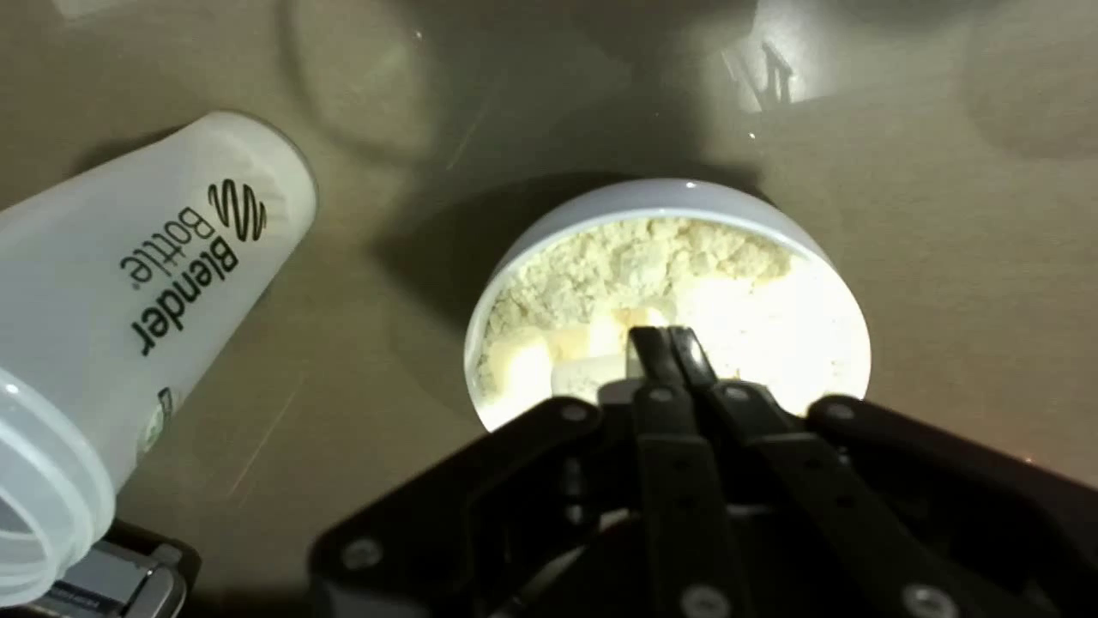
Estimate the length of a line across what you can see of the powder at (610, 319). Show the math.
Real span: about 13.4 cm
Opposite edges: (487, 324), (835, 312)
Apparent span = sqrt((835 - 487)^2 + (324 - 312)^2) = 348 px
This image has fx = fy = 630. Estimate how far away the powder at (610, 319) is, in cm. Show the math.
Depth = focal length * real span / apparent span = 630 * 13.4 / 348 = 24.3 cm
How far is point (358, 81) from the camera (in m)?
0.269
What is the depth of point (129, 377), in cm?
18.1
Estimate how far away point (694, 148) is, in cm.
27.1
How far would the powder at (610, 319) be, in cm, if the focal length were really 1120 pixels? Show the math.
Depth = focal length * real span / apparent span = 1120 * 13.4 / 348 = 43.1 cm
